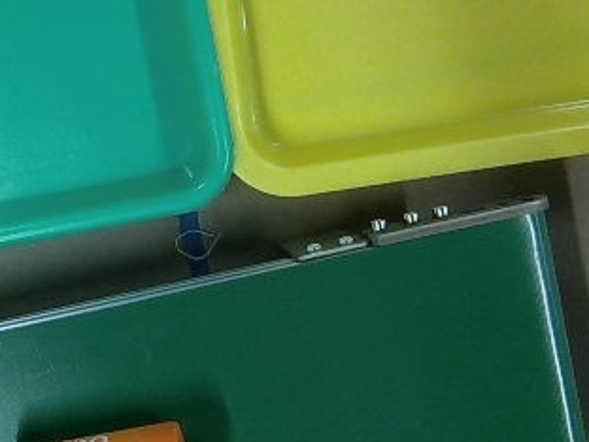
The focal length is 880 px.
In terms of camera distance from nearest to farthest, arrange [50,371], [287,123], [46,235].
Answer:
[50,371], [46,235], [287,123]

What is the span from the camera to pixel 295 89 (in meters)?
0.452

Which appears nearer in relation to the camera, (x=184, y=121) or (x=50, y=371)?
(x=50, y=371)

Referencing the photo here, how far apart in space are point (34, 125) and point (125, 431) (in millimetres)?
162

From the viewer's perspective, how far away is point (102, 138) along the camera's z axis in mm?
439

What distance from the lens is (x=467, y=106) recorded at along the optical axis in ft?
1.522

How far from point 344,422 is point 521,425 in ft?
0.262

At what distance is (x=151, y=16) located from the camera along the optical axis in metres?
0.432

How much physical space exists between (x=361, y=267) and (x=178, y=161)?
4.33 inches

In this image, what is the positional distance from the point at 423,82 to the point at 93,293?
20.2 centimetres

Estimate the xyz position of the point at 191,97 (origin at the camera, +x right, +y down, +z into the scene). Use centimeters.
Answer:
(-5.0, -6.0, 42.5)

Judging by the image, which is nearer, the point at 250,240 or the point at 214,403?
the point at 214,403

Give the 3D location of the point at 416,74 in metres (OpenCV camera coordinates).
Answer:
(0.061, -0.074, 0.459)

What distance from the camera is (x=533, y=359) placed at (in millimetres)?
410

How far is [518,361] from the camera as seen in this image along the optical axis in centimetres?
40.9

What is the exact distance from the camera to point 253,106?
0.442 metres

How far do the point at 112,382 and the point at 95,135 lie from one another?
0.128m

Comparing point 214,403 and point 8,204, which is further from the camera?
point 8,204

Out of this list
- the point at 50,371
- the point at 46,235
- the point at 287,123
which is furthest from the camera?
the point at 287,123

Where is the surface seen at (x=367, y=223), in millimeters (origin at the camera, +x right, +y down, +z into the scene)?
(37, 1, 464)

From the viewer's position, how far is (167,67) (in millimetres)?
434

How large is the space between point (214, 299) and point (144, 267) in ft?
0.252

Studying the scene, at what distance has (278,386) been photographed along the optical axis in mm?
397
